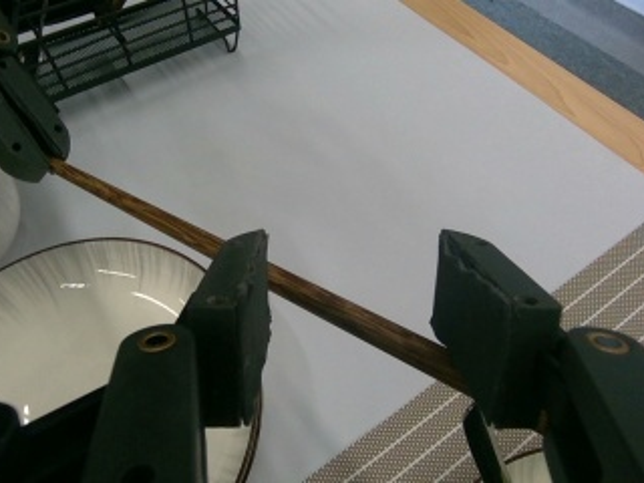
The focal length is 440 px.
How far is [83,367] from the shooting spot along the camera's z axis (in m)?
0.237

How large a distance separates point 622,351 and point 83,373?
0.821ft

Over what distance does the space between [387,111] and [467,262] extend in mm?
302

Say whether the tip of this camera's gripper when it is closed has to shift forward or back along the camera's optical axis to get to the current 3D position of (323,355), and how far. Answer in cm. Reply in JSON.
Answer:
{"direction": "forward", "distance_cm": 14.3}

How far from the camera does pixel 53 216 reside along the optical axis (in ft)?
0.997

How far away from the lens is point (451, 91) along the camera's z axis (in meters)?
0.382

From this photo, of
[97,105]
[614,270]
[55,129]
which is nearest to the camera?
[55,129]

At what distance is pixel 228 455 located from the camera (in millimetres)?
199

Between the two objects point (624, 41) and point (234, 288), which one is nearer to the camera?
point (234, 288)

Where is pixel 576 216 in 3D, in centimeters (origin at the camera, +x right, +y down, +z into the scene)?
(18.1, -1.8, 31.2)

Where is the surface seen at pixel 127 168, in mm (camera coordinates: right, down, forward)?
(-148, -56, 329)

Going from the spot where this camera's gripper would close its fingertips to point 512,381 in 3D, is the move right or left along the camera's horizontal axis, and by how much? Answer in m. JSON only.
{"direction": "right", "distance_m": 0.025}

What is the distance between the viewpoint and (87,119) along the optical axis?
1.165 feet

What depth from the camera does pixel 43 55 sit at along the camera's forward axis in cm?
32.8

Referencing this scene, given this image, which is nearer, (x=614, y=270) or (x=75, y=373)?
(x=75, y=373)

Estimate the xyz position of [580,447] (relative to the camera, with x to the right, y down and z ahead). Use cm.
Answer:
(3.7, 2.9, 6.3)

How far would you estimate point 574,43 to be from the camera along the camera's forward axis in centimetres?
148.6

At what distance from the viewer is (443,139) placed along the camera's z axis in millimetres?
350

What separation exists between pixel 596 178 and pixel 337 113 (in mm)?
206

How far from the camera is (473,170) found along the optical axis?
13.13 inches

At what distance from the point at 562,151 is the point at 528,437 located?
0.728 ft

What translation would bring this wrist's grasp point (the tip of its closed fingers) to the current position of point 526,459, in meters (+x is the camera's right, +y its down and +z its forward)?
(0.087, 0.092, 0.089)

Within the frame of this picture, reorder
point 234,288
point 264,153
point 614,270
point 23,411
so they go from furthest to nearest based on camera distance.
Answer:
point 264,153
point 614,270
point 23,411
point 234,288

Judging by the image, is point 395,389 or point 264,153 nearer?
point 395,389

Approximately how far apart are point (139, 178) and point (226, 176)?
0.065m

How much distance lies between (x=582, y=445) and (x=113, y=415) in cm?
6.4

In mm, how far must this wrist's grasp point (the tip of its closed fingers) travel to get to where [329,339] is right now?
157
